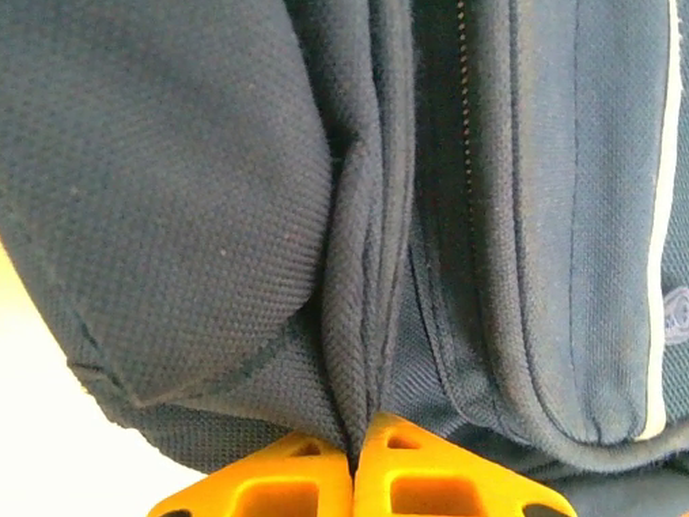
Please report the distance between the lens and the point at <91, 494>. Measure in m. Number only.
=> 0.130
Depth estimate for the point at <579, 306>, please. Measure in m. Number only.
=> 0.115
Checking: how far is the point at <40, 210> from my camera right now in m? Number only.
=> 0.061
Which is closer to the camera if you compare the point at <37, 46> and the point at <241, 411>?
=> point at <37, 46>
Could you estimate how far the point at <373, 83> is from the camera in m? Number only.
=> 0.073
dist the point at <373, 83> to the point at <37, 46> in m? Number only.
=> 0.041
